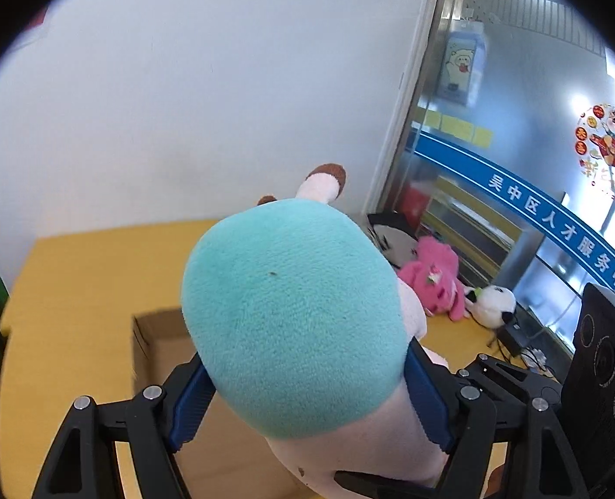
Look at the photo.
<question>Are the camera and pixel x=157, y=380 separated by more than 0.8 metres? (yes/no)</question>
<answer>no</answer>
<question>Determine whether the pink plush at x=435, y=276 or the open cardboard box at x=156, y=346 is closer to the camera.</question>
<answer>the open cardboard box</answer>
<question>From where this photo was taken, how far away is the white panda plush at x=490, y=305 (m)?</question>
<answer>roughly 0.628 metres</answer>
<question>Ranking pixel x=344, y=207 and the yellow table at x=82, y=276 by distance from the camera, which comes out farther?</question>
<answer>pixel x=344, y=207</answer>
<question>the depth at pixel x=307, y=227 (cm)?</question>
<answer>roughly 9.9 centimetres</answer>
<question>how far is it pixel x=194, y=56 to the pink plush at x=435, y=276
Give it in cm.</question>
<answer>roughly 87.2 centimetres</answer>
